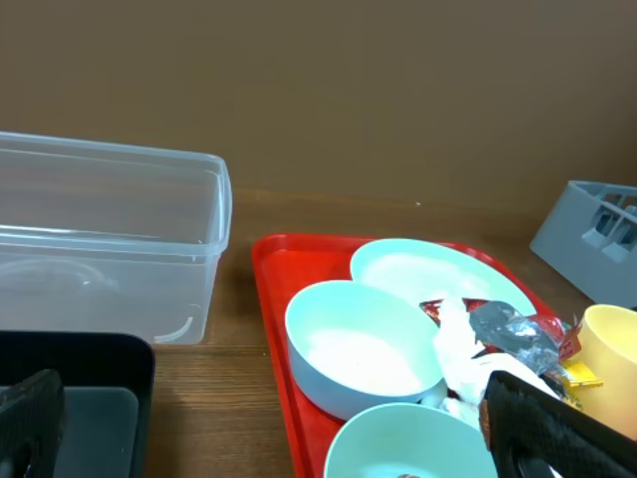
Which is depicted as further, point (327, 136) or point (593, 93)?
point (593, 93)

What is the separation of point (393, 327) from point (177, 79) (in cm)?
39.9

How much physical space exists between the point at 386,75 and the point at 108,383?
49.5 cm

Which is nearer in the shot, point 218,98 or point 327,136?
point 218,98

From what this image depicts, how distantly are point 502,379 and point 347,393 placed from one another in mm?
193

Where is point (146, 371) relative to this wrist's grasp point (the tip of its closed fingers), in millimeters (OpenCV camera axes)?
(-102, 52, 175)

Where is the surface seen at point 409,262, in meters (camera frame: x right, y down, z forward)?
(0.104, 0.027, 0.511)

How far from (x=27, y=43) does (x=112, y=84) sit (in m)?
0.10

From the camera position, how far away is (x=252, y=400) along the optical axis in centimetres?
29.9

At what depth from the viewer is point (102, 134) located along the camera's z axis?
540mm

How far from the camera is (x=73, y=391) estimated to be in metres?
0.27

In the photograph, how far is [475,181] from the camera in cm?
69.4

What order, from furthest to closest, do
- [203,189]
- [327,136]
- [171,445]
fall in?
[327,136], [203,189], [171,445]

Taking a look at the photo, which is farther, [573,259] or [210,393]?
[573,259]

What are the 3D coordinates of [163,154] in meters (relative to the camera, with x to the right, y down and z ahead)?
(-0.152, -0.083, 0.410)

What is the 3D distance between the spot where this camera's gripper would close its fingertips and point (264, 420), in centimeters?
21.3

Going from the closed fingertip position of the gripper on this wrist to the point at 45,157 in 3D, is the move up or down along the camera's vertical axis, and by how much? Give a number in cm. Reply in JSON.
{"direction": "up", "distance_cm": 11.2}

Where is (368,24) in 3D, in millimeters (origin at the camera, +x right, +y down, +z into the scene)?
(61, -268, 544)

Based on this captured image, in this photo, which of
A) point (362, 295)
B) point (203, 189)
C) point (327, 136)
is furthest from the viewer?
point (327, 136)

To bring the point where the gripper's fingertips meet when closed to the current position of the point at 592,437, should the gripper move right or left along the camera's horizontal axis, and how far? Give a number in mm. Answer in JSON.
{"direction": "right", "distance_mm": 52}

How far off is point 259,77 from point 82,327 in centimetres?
37.7

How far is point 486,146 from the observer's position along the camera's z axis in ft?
2.19

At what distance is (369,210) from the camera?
62.8cm

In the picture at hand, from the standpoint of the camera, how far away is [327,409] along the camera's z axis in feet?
0.96

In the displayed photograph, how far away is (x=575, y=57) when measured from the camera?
0.63 m

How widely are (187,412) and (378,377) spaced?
142 mm

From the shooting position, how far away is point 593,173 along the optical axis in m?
0.73
